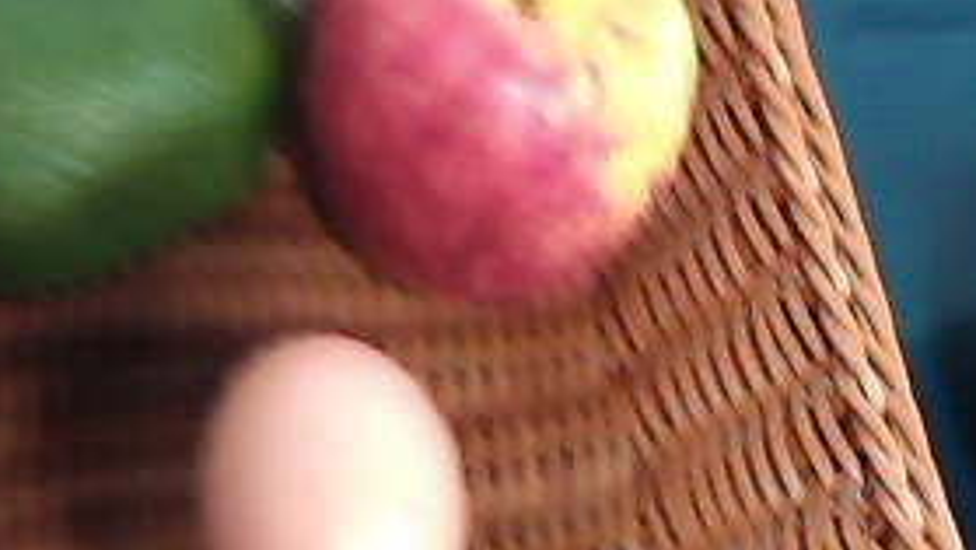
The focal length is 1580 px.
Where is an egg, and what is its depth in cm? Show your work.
Position in the image: (334, 502)
Edge pixels: (201, 504), (467, 504)
Apparent span = 467 - 201 = 266 px
Actual span ≈ 4.5 cm
Distance from the camera = focal length * actual span / apparent span = 1580 * 4.5 / 266 = 26.7 cm
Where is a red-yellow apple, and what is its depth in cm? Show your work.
Position in the image: (501, 33)
Edge pixels: (313, 24), (674, 159)
Apparent span = sqrt((674 - 313)^2 + (159 - 24)^2) = 385 px
Actual span ≈ 6.7 cm
Distance from the camera = focal length * actual span / apparent span = 1580 * 6.7 / 385 = 27.5 cm
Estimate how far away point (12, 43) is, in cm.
25.5
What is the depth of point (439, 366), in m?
0.318
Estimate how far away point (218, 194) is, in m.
0.286
